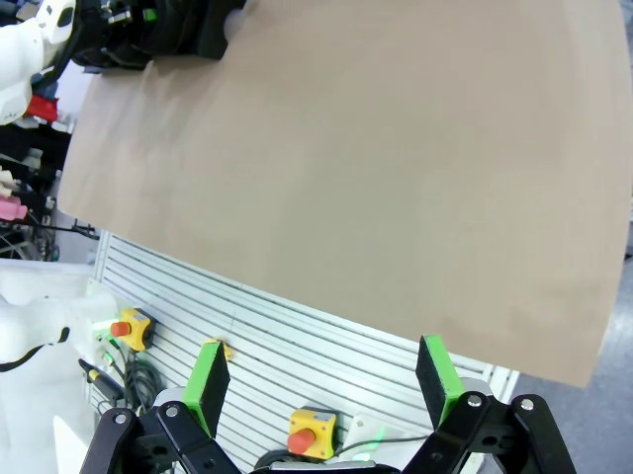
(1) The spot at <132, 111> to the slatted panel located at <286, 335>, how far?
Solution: Estimated: 58.4 centimeters.
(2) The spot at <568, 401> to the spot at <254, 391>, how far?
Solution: Estimated: 116.3 centimeters.
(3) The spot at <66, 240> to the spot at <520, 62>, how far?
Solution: Estimated: 296.7 centimeters.
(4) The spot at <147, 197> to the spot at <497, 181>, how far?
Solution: Estimated: 59.6 centimeters.
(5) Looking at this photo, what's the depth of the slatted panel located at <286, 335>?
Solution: Maybe 65.2 centimeters.
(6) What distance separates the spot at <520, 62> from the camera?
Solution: The depth is 39.5 centimeters.
